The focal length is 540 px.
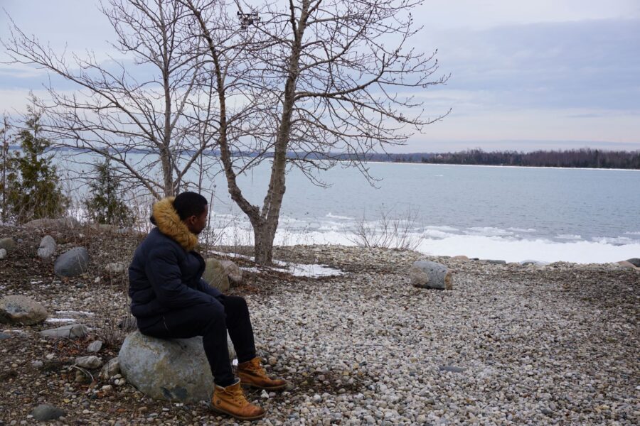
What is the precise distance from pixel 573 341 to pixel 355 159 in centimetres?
434

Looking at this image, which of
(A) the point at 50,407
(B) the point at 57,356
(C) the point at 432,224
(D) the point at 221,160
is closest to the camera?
(A) the point at 50,407

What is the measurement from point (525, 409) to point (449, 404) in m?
0.67

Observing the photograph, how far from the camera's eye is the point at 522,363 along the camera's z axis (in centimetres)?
590

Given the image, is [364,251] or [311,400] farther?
[364,251]

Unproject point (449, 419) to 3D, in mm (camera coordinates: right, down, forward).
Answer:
(1047, 1676, 4414)

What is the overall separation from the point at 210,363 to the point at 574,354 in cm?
436

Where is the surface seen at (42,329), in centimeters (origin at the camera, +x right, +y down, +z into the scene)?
(-282, 119, 552)

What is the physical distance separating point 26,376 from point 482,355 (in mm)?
4575

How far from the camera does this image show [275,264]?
10.8 m

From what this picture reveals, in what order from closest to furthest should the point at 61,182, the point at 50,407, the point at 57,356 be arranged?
the point at 50,407, the point at 57,356, the point at 61,182

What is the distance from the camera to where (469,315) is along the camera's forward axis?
7926 mm

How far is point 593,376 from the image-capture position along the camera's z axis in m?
5.57

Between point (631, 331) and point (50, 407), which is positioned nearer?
point (50, 407)

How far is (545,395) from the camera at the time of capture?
4.99 m

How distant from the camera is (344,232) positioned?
69.3 feet

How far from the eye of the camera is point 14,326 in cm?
555

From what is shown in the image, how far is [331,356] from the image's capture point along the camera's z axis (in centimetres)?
561

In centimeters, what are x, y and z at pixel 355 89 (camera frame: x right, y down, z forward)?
(57, -200, 883)

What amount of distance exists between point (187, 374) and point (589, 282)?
911 cm

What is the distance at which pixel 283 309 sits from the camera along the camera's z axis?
7.49m

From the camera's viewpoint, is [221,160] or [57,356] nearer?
[57,356]

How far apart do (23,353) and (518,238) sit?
67.4 feet
